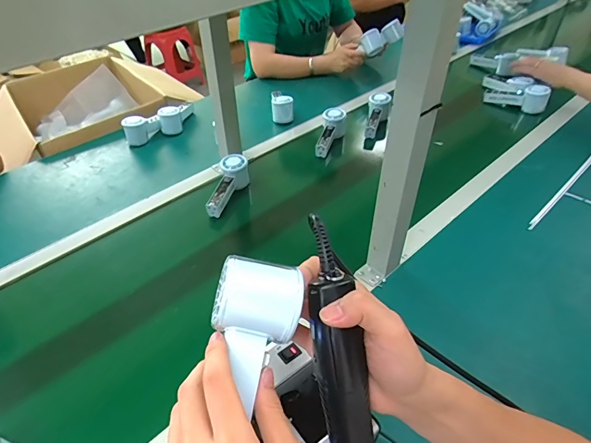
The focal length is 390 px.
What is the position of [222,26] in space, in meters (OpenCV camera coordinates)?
(-0.134, -0.357, 0.703)

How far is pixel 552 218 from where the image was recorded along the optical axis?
2.463 ft

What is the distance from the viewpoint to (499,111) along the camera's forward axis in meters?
1.121

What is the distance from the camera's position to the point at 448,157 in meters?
1.233

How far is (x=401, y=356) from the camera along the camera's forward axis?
0.891 feet

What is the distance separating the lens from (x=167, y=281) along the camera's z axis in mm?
643

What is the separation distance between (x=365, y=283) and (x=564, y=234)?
0.382 m

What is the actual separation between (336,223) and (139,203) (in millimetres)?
830

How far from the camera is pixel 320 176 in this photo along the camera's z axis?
1.321 meters

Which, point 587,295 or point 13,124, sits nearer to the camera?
point 587,295

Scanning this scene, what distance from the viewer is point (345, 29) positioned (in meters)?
1.535

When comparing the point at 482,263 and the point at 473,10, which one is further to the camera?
the point at 473,10

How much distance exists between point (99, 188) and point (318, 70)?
798 millimetres

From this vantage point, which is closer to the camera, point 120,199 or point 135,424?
point 135,424

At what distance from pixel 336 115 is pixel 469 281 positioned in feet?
1.689

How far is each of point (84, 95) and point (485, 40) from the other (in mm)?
1522

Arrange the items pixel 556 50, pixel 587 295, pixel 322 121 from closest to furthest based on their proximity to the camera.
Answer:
1. pixel 587 295
2. pixel 322 121
3. pixel 556 50

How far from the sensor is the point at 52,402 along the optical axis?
54.1 cm

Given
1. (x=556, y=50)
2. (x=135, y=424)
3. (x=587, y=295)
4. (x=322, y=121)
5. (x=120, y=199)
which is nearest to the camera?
(x=135, y=424)

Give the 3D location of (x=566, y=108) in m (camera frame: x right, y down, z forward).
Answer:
(0.713, -0.299, 1.066)

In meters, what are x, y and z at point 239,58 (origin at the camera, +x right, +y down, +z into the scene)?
(-0.248, -0.714, 1.686)

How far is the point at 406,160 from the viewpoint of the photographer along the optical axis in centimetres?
51.1

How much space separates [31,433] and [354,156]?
88.2cm
